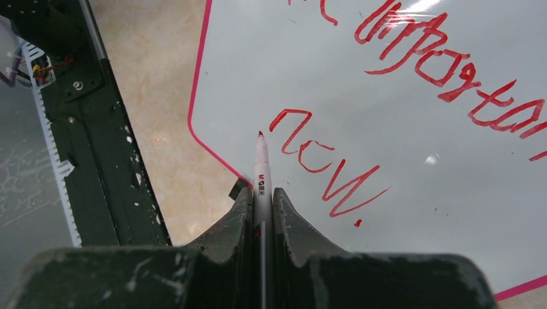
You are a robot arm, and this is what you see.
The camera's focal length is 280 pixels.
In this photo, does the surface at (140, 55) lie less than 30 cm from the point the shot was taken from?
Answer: No.
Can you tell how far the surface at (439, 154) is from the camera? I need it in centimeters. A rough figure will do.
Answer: 20 cm.
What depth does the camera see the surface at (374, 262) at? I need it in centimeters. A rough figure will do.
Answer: 3 cm.
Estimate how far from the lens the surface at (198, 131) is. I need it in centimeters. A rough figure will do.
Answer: 35 cm.
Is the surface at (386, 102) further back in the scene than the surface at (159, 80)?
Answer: No.
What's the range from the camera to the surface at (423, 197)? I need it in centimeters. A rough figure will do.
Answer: 22 cm.
